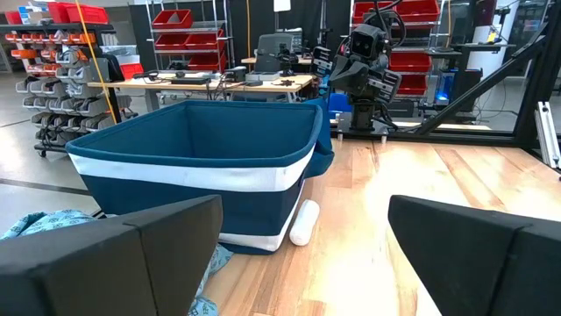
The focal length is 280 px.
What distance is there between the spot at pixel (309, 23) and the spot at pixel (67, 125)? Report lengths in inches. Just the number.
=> 142.8
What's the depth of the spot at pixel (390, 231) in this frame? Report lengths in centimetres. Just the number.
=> 38.5
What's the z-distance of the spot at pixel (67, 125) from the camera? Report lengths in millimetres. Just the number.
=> 2698
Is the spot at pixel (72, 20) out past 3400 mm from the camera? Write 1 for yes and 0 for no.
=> 0
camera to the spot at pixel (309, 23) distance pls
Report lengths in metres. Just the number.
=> 4.542
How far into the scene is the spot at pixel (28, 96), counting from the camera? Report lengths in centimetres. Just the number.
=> 272.1
